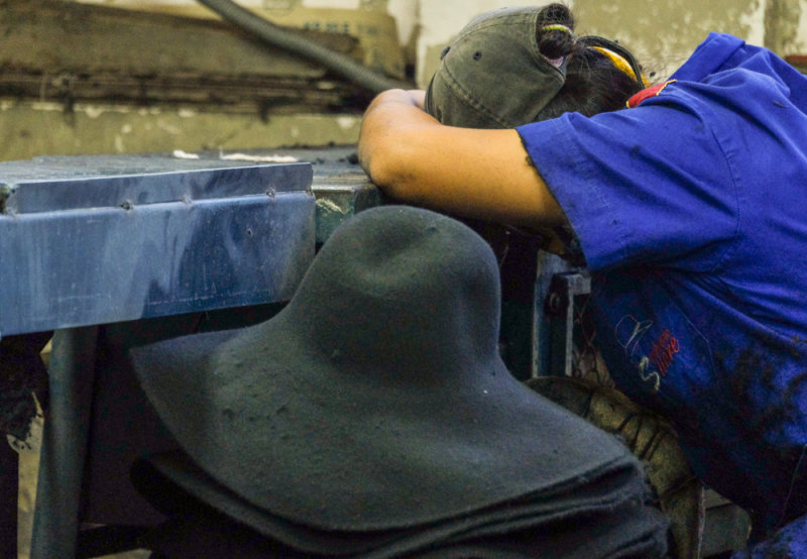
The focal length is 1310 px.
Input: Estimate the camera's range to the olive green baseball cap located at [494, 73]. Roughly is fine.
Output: approx. 1.4 metres
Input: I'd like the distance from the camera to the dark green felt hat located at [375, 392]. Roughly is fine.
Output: approx. 1.1 metres
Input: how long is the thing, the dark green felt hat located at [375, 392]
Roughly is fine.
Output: approx. 0.4 metres
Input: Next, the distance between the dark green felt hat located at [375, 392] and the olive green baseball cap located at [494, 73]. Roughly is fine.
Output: approx. 0.5 metres
